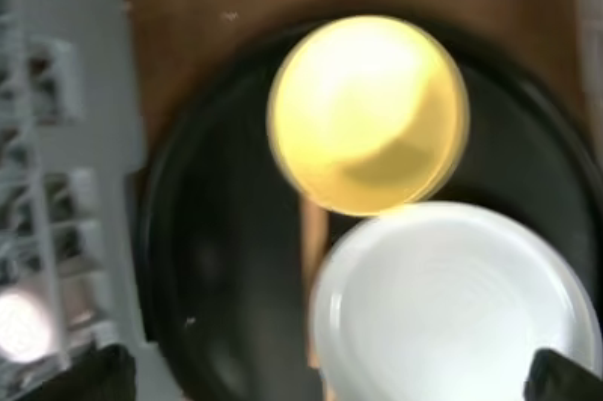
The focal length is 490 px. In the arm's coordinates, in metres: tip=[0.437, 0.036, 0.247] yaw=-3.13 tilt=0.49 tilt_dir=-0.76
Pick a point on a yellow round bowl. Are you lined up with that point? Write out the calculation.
Yellow round bowl: at (367, 101)
Spot straight below the gripper: (462, 216)
Gap right in the image ≈ -0.065 m
Gap up in the image ≈ 0.075 m
Image right, in the arm's axes = (cos(yaw), sin(yaw)) = (cos(-3.13), sin(-3.13)) = (-1.000, -0.012)
Image up, in the arm's axes = (-sin(yaw), cos(yaw)) = (0.012, -1.000)
Move = gap right × image right + gap up × image up = -0.065 × (-1.000, -0.012) + 0.075 × (0.012, -1.000) = (0.066, -0.074) m
New position = tip + move = (0.437, 0.036) + (0.066, -0.074) = (0.503, -0.038) m
Length of the move = √(0.066² + (-0.074)²) = 0.099 m
Lined up (within 0.02 m)? 0.099 ≥ 0.02, so no
